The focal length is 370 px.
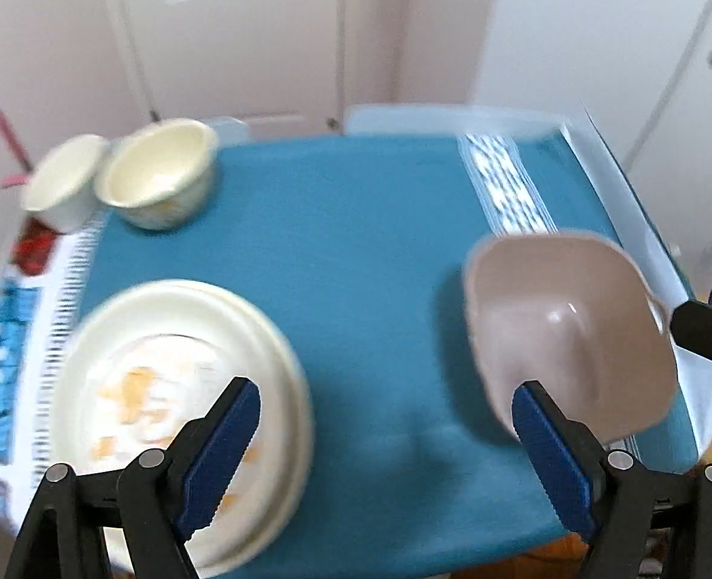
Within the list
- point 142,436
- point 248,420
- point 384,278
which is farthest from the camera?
point 384,278

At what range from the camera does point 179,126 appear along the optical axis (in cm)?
30.9

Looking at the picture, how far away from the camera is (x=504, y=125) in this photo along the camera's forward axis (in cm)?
37.5

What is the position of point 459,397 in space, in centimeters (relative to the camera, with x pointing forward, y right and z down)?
(24.4, 7.1, 7.6)

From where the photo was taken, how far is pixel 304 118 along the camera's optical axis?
1.294 meters

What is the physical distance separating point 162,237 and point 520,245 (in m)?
0.306

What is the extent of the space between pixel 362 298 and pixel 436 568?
20.4 centimetres

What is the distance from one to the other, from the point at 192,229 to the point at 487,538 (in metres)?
0.342

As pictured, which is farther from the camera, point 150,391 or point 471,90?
point 471,90

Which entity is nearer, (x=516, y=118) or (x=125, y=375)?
(x=125, y=375)

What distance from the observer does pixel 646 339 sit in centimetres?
22.0

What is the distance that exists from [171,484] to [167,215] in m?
0.283

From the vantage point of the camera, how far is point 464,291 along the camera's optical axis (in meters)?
0.289

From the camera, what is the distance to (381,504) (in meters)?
0.207

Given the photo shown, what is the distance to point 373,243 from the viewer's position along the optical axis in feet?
1.018

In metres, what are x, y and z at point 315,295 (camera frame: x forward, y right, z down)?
(0.284, -0.031, 0.004)

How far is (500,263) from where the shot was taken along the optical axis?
0.840 ft

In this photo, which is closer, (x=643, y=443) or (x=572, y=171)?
(x=643, y=443)

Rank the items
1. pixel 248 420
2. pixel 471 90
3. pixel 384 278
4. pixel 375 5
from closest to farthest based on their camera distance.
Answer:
pixel 248 420 → pixel 384 278 → pixel 471 90 → pixel 375 5

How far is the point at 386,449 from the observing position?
22.5cm

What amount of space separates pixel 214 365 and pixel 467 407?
0.572 feet

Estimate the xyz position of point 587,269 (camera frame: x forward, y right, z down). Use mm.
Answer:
(264, 190, -17)

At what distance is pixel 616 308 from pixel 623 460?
0.244 m
